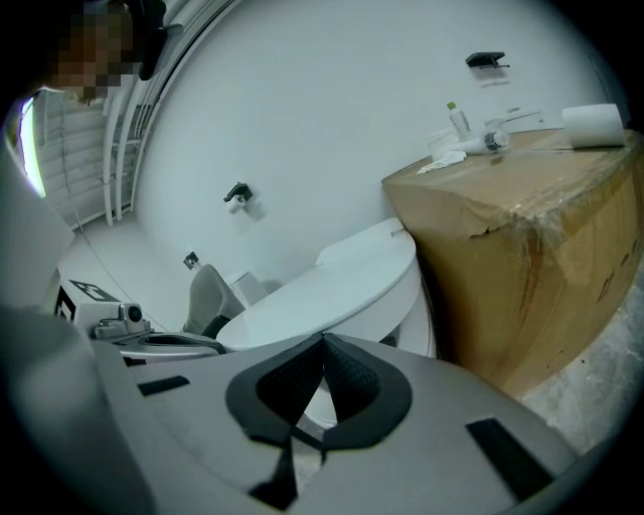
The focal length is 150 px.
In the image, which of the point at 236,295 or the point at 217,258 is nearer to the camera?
the point at 236,295

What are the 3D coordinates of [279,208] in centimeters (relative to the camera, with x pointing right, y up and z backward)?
(-28.5, 32.6, -92.7)

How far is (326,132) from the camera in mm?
650

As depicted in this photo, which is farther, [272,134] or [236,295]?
[236,295]

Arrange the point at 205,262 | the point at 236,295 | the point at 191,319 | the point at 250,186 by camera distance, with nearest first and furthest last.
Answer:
the point at 191,319
the point at 250,186
the point at 236,295
the point at 205,262

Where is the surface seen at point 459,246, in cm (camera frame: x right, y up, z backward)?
(16.6, 1.5, -14.9)

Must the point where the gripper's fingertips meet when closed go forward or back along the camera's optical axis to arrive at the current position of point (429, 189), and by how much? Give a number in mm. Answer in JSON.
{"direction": "forward", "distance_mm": 80}

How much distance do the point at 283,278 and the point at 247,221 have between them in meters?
0.524

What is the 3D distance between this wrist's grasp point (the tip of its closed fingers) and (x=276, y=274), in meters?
1.177

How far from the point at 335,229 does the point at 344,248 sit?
0.302 meters

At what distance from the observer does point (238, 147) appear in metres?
0.769

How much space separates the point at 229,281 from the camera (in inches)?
38.79

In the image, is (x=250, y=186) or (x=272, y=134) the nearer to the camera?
(x=272, y=134)

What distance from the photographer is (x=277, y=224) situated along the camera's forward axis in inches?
38.92

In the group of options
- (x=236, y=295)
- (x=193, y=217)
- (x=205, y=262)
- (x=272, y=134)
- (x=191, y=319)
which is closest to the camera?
(x=191, y=319)

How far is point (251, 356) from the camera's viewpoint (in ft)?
0.231

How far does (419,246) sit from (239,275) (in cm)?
107.7

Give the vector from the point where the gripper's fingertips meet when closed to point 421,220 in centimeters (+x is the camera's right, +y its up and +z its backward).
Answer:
(21.8, 13.7, -18.4)

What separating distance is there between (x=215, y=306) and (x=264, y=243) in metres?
0.629

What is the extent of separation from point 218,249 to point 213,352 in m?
1.473

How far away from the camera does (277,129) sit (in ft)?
2.237

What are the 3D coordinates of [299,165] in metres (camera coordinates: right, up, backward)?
(-0.136, 0.528, -0.768)

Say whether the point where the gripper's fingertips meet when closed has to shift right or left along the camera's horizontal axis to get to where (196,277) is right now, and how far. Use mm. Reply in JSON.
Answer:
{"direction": "left", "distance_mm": 585}

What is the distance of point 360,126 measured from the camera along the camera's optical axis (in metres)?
0.600

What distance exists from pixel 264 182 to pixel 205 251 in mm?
1032

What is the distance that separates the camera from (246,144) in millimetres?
752

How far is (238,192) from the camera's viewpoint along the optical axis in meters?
0.879
